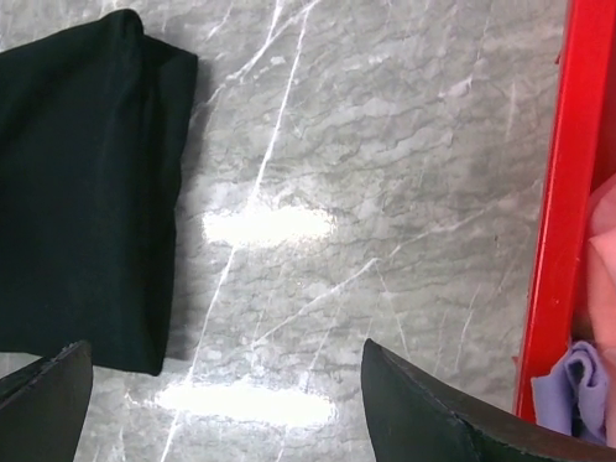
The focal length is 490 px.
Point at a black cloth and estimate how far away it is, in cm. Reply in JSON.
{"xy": [62, 129], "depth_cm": 33.2}
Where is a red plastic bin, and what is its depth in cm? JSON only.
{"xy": [590, 133], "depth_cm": 17.1}
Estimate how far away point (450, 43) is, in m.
0.256
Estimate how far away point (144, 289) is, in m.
0.306
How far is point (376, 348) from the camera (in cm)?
13.9
